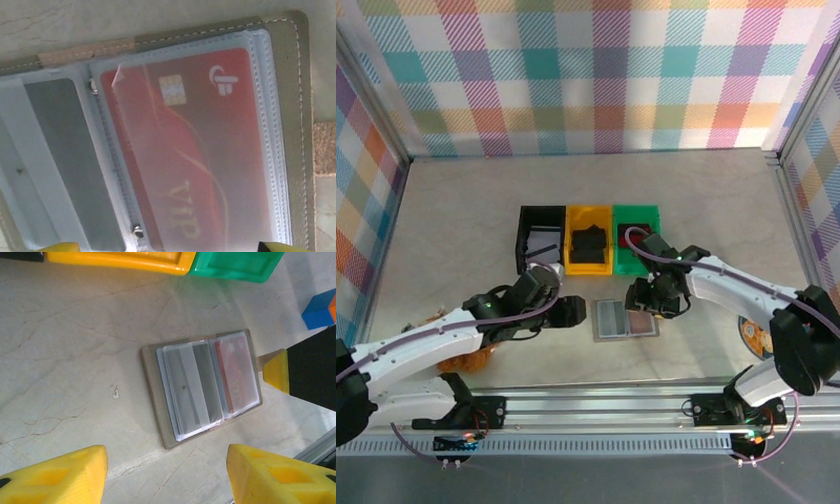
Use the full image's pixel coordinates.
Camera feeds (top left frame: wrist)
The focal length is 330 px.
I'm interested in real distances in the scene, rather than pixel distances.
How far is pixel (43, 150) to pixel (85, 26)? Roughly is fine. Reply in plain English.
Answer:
The straight-line distance between pixel (43, 150) and pixel (85, 26) is 6 cm.
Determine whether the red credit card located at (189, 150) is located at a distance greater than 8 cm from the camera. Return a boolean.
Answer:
True
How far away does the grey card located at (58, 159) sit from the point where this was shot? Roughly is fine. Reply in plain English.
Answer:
In camera coordinates, the grey card located at (58, 159) has a depth of 15 cm.
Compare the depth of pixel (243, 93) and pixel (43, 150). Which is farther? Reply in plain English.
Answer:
Looking at pixel (243, 93) and pixel (43, 150), the one further back is pixel (43, 150).
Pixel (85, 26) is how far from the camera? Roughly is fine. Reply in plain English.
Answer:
Along the camera's viewing axis, pixel (85, 26) is 13 cm out.
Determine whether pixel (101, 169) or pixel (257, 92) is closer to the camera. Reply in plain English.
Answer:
Of pixel (101, 169) and pixel (257, 92), the camera is closer to pixel (257, 92).
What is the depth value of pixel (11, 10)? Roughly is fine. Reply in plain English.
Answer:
Pixel (11, 10) lies at roughly 13 cm from the camera.
